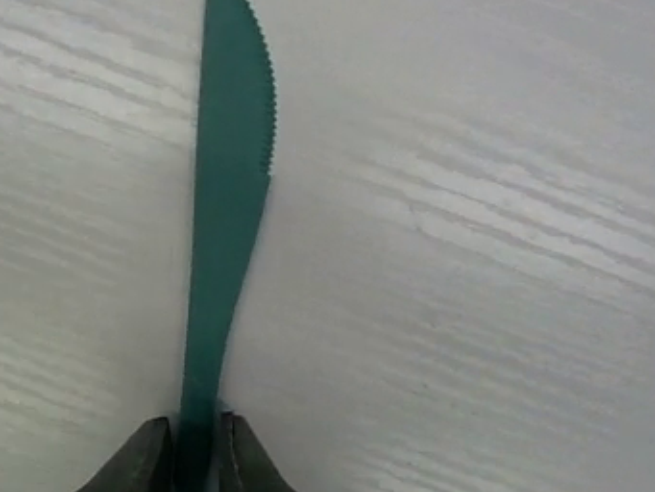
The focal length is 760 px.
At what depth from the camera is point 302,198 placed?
5.69 inches

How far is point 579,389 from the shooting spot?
0.506ft

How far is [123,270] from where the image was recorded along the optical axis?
142mm

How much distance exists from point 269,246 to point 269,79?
3.0 centimetres

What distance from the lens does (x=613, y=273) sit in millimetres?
153

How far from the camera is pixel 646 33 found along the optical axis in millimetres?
149

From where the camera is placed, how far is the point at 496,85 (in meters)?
0.15

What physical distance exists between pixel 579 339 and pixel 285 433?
0.196ft

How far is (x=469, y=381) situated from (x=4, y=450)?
94mm

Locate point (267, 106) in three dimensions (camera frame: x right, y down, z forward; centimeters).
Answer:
(-1.1, -2.5, 14.0)

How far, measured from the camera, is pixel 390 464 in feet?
0.50

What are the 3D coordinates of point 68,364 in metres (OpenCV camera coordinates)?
(-0.051, 0.023, 0.142)

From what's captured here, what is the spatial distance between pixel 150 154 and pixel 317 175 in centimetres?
3.1

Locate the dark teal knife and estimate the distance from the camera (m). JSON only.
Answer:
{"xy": [229, 156], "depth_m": 0.140}

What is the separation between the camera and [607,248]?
5.98 inches
